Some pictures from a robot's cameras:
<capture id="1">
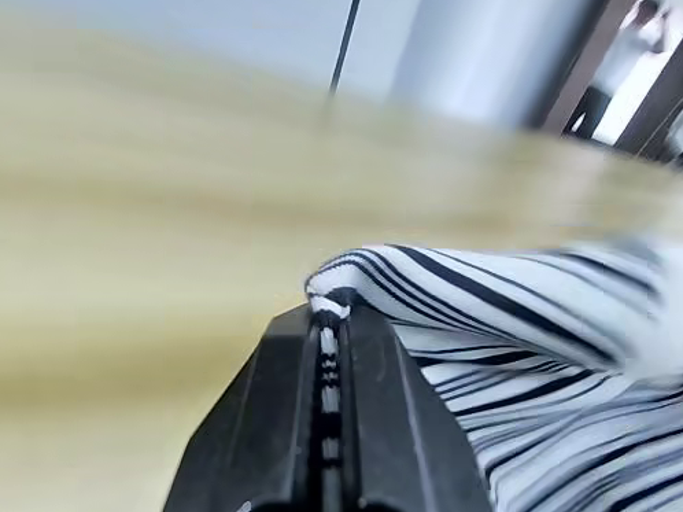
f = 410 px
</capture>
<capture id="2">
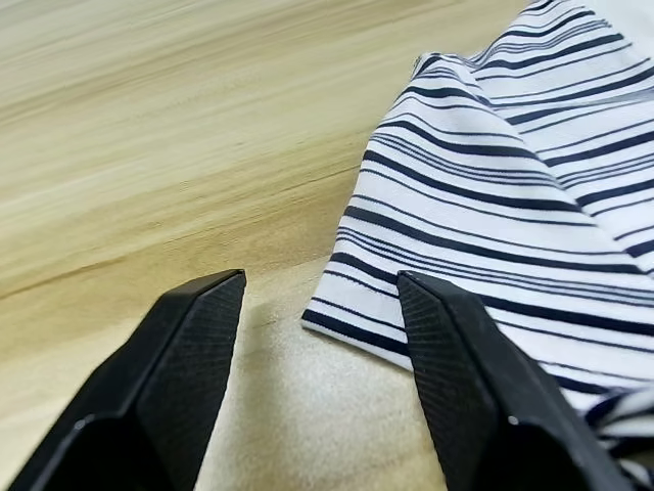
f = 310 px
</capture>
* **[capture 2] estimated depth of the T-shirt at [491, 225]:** 10.9 centimeters
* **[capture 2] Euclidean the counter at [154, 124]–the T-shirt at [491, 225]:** 18.4 centimeters
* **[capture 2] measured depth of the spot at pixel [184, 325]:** 6.2 centimeters
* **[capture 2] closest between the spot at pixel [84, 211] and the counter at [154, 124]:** the spot at pixel [84, 211]
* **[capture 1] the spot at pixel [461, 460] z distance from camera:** 5.6 centimeters
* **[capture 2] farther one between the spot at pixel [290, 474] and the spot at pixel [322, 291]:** the spot at pixel [322, 291]
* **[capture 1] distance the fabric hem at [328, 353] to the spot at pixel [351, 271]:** 2.1 centimeters
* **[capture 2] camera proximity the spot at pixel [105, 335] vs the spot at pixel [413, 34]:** the spot at pixel [105, 335]
